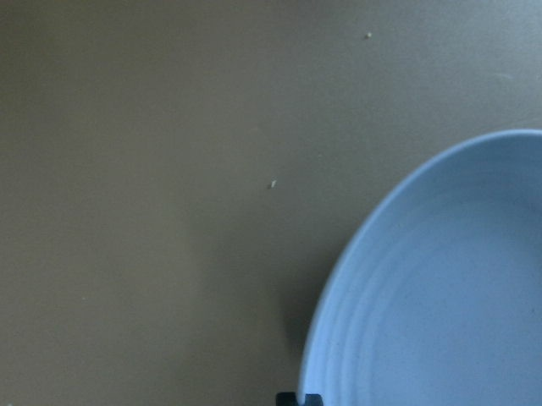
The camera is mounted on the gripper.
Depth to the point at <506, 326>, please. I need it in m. 0.214 meters
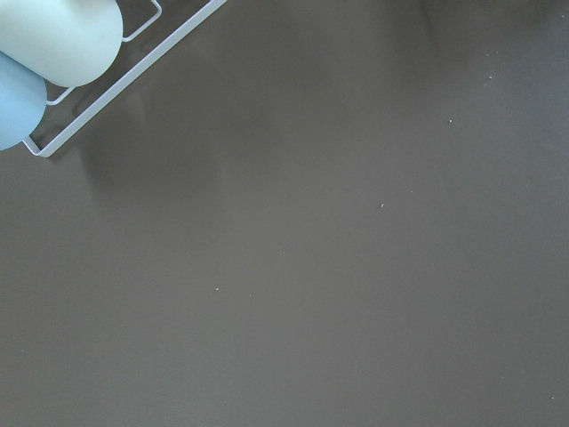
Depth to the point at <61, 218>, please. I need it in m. 0.383 meters
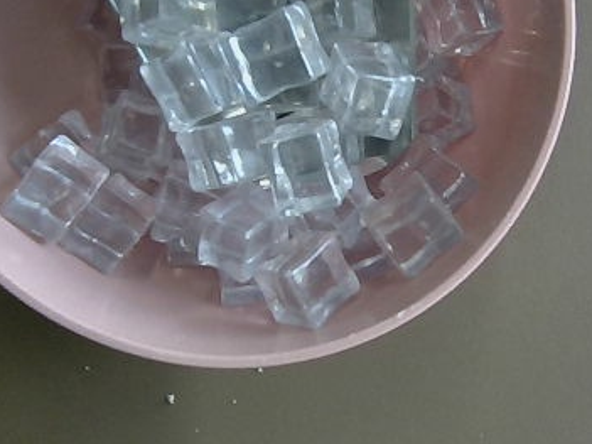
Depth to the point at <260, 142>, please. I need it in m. 0.239 meters
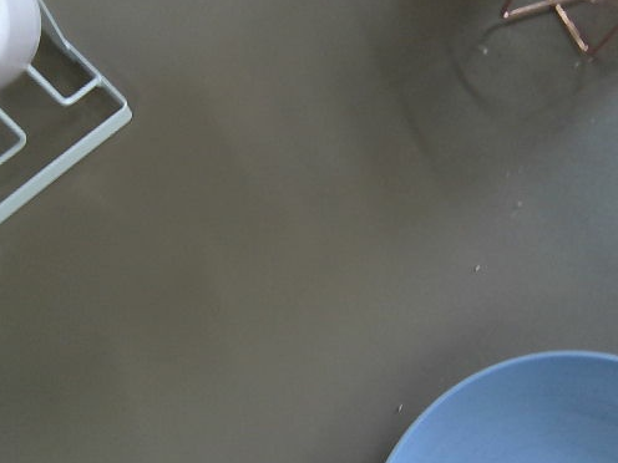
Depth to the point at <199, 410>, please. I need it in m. 0.302 meters
